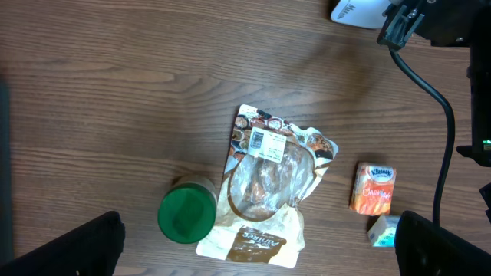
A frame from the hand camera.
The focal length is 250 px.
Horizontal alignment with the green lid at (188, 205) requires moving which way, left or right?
left
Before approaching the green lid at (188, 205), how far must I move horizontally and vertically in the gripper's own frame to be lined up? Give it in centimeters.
left: 6.5 centimeters; down: 12.0 centimeters
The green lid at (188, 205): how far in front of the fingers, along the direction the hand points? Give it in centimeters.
14.8 centimeters
